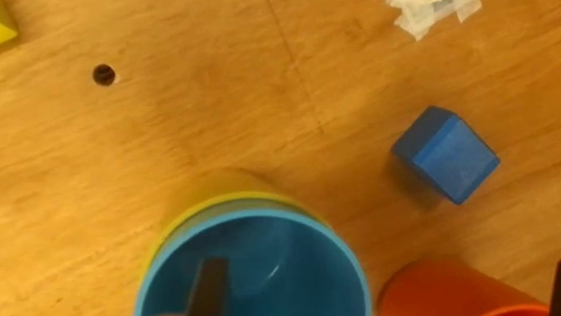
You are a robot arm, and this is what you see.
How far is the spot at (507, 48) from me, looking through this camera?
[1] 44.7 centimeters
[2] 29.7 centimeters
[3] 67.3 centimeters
2

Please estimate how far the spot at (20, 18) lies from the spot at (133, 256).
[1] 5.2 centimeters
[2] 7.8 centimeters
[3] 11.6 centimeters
3

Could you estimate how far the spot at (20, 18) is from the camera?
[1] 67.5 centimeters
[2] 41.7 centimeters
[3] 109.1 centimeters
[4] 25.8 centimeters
4

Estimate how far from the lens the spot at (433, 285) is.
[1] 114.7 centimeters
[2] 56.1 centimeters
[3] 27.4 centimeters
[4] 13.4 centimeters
3

